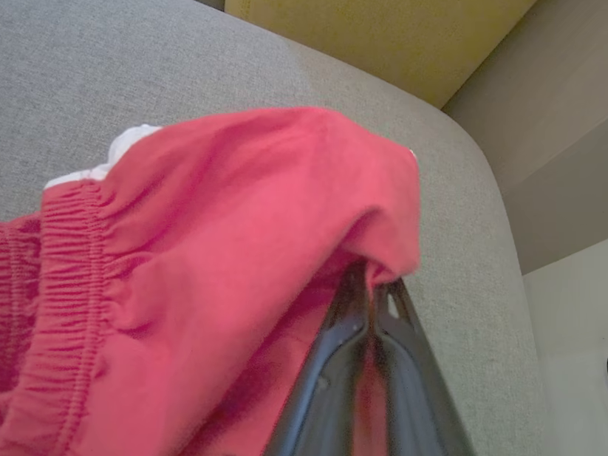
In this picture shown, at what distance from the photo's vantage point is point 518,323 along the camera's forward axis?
0.846 ft

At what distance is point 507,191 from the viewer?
1.258ft

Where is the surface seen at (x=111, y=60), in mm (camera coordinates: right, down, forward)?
(-115, -101, 242)

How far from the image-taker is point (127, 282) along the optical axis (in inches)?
5.57

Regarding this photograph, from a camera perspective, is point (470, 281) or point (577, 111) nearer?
point (470, 281)

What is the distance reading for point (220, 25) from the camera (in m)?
0.302

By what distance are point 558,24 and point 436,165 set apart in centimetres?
20.5

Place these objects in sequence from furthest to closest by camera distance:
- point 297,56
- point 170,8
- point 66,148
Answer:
1. point 297,56
2. point 170,8
3. point 66,148

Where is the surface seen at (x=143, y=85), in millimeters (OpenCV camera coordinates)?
(-96, -86, 240)

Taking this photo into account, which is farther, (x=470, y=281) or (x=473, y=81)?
(x=473, y=81)

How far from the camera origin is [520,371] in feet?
0.774

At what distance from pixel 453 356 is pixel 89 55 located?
291 mm

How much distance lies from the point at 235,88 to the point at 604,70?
32.1 centimetres

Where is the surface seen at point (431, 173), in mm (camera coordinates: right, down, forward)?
(114, -50, 316)

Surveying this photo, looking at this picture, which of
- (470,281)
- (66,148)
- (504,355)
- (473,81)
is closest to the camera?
(66,148)

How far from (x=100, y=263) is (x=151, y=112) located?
4.72 inches

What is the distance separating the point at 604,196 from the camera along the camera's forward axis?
0.343m

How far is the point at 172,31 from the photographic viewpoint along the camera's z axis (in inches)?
10.86

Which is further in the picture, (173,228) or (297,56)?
(297,56)

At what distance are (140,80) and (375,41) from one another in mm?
263

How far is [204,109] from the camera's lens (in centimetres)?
24.7

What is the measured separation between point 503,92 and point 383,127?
19.8 cm

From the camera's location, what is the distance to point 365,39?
399mm
